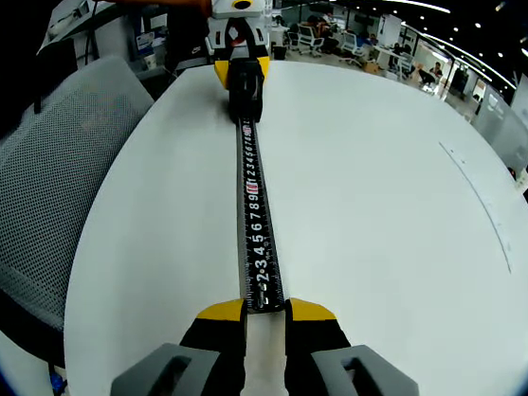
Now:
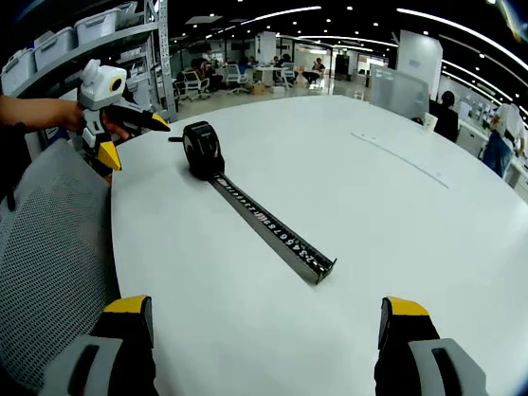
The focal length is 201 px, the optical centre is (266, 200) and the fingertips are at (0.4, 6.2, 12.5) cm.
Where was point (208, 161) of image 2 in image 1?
[241, 102]
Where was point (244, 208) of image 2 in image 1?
[242, 169]
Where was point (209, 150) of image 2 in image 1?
[243, 89]
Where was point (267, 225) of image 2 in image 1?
[250, 201]
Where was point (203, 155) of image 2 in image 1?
[238, 94]
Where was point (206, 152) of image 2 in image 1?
[241, 90]
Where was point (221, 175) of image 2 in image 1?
[251, 123]
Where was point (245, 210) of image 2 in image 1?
[242, 172]
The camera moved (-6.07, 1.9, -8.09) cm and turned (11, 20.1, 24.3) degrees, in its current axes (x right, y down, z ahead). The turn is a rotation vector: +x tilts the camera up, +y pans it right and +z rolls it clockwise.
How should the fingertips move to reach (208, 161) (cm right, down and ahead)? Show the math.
In image 1: (241, 102)
Lens distortion: small
With the camera's turn undone = (241, 102) rotated by (-11, -20.1, -24.3) degrees = (134, 170)
Disparity in x = 134 - 208 = -74 px
Pixels from centre = 134 - 266 = -132 px
Depth = (focal length * move right - pixels from centre * move ahead) / disparity = (201 * (-6.07) - (-132) * (-8.09)) / (-74) = (-1220.07 - 1067.88) / (-74) = -2287.95 / (-74) = 30.9 cm
Right of the camera ≈ -9.4 cm
Down from the camera ≈ -6.3 cm
From the fingertips = (right, down, depth) - fingertips = (-9.4, -6.3, 30.9) - (0.4, 6.2, 12.5) = (-9.8, -12.5, 18.4) cm
Would closing now pinch that exact spot? no
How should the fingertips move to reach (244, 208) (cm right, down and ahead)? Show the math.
In image 1: (242, 169)
Lens distortion: small
With the camera's turn undone = (242, 169) rotated by (-11, -20.1, -24.3) degrees = (163, 236)
Disparity in x = 163 - 244 = -81 px
Pixels from centre = 163 - 266 = -103 px
Depth = (focal length * move right - pixels from centre * move ahead) / disparity = (201 * (-6.07) - (-103) * (-8.09)) / (-81) = (-1220.07 - 833.27) / (-81) = -2053.34 / (-81) = 25.3 cm
Right of the camera = (x - centre x) * depth / focal length = (244 - 266) * 25.3 / 201 = -2.8 cm
Down from the camera = (y - centre y) * depth / focal length = (208 - 200) * 25.3 / 201 = 1.0 cm
From the fingertips = (right, down, depth) - fingertips = (-2.8, 1.0, 25.3) - (0.4, 6.2, 12.5) = (-3.2, -5.2, 12.8) cm
Would closing now pinch that exact spot? no
